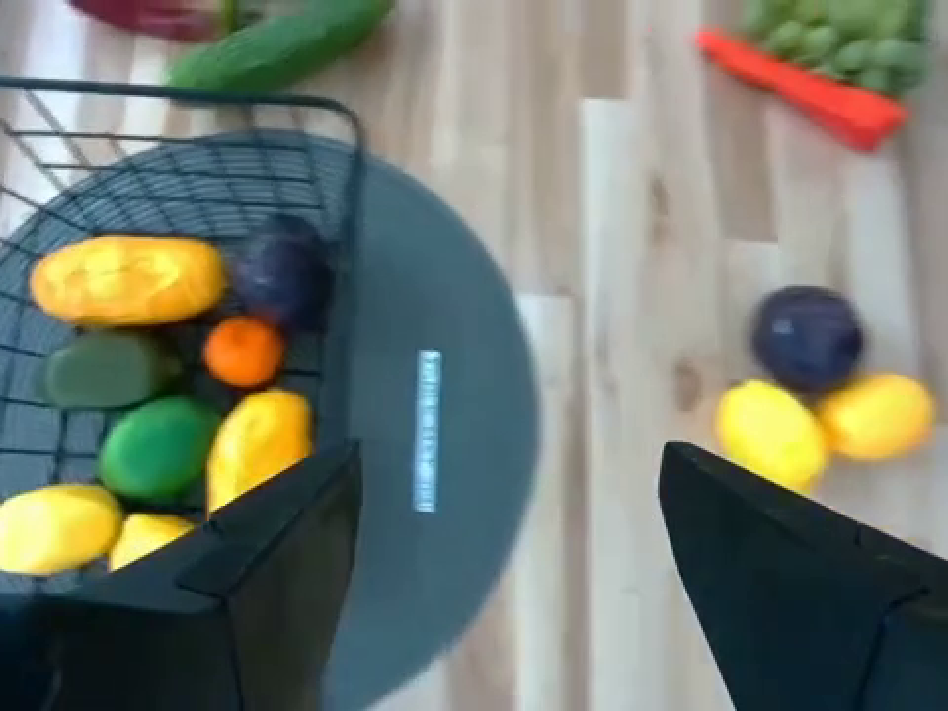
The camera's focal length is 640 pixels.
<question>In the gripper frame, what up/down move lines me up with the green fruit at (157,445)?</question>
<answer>Down by 103 mm</answer>
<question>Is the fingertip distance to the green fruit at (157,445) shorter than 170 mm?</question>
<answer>Nope</answer>
